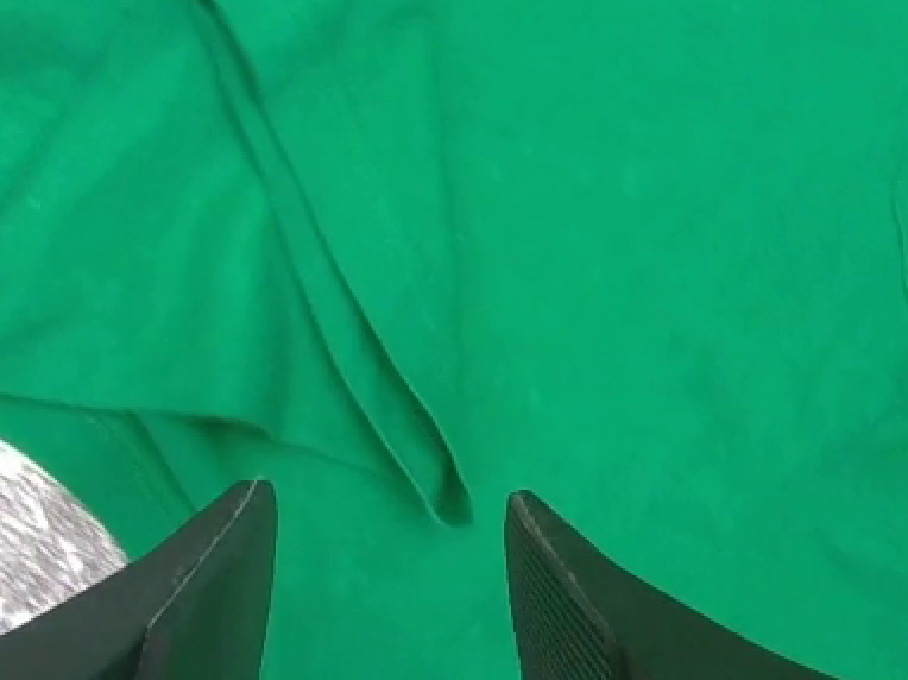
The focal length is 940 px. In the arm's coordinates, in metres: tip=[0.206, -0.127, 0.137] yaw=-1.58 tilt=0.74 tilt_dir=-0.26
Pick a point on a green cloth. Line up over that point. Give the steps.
Green cloth: pixel (405, 170)
Going straight down, the gripper lands at: (295, 387)
Gap right in the image ≈ 0.031 m
Gap up in the image ≈ 0.061 m
Image right, in the arm's axes = (cos(yaw), sin(yaw)) = (cos(-1.58), sin(-1.58)) = (-0.009, -1.000)
Image up, in the arm's axes = (-sin(yaw), cos(yaw)) = (1.000, -0.009)
Move = gap right · image right + gap up · image up = 0.031 · (-0.009, -1.000) + 0.061 · (1.000, -0.009) = (0.061, -0.032) m
Target = tip + move = (0.206, -0.127) + (0.061, -0.032) = (0.267, -0.159) m
Length of the move = √(0.061² + (-0.032)²) = 0.069 m
Already lined up (within 0.02 m)? 0.069 ≥ 0.02, so no
